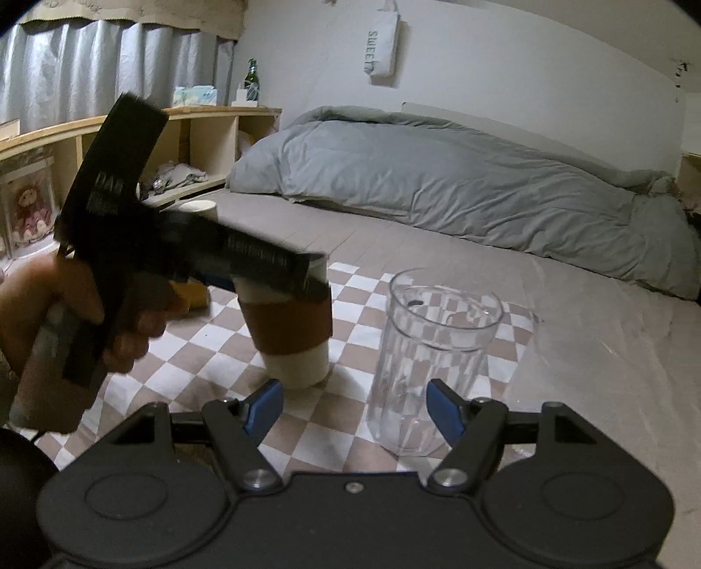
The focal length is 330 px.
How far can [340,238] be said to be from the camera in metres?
0.831

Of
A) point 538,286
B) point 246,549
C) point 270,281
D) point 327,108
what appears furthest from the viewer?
point 327,108

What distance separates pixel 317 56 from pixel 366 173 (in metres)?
0.738

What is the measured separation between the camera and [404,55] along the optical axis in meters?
1.063

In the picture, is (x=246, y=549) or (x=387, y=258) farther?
(x=387, y=258)

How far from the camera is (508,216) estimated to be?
3.068ft

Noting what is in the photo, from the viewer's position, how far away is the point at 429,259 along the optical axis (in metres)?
0.780

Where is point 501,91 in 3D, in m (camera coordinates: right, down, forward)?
(0.590, -0.872, 1.034)

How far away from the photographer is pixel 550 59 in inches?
34.88

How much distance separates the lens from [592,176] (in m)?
0.966

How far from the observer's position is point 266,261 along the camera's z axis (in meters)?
0.149

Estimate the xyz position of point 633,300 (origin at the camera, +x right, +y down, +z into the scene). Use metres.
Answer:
(0.832, -0.012, 0.724)

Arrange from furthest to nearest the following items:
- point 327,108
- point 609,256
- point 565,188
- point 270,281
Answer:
point 327,108, point 565,188, point 609,256, point 270,281

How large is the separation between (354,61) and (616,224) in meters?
1.240

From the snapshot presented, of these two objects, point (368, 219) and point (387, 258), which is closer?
point (387, 258)

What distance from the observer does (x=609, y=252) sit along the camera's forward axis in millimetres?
843

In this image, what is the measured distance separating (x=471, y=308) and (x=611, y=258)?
1.010 meters

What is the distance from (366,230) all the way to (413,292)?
2.365 feet

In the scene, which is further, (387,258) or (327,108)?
(327,108)

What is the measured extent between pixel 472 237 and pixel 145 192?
3.441 ft

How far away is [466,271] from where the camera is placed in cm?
74.7

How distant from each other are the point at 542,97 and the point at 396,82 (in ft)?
2.055

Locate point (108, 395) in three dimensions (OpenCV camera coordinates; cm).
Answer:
(-23.6, 8.6, 23.3)
